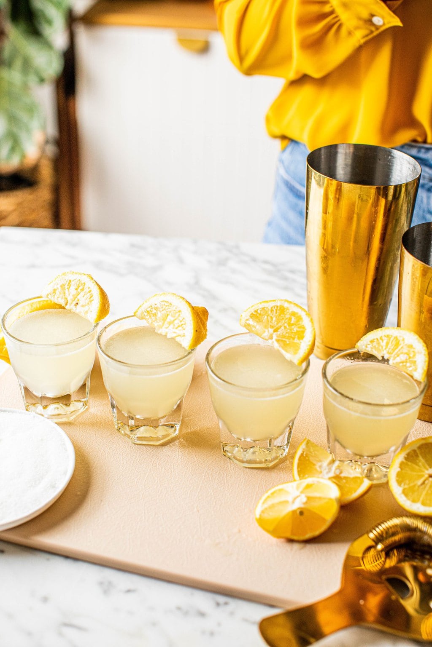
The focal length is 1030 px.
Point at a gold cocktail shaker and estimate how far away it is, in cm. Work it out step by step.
Location: (354, 236)
Endpoints: (338, 349), (368, 145)
Size in pixels = √((368 − 338)² + (349 − 145)²) = 206 px
Physical size ≈ 17.0 cm
Depth = focal length × physical size ÷ size in pixels = 1030 × 17.0 ÷ 206 = 85.0 cm
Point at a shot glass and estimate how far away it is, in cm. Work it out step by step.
Location: (255, 398)
Endpoints: (244, 332), (265, 466)
Size in pixels = √((265 − 244)² + (466 − 332)²) = 136 px
Physical size ≈ 9.9 cm
Depth = focal length × physical size ÷ size in pixels = 1030 × 9.9 ÷ 136 = 75.0 cm
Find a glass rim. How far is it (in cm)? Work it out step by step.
Location: (252, 388)
Endpoints: (206, 353), (301, 379)
Size in pixels = √((301 − 206)² + (379 − 353)²) = 98 px
Physical size ≈ 7.0 cm
Depth = focal length × physical size ÷ size in pixels = 1030 × 7.0 ÷ 98 = 73.6 cm
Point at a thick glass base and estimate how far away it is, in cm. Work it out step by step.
Location: (364, 463)
Endpoints: (327, 447), (388, 469)
Size in pixels = √((388 − 327)² + (469 − 447)²) = 65 px
Physical size ≈ 4.7 cm
Depth = focal length × physical size ÷ size in pixels = 1030 × 4.7 ÷ 65 = 74.5 cm
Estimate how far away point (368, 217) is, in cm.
81.3
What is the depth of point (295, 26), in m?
0.999
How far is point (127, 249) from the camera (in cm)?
107.3
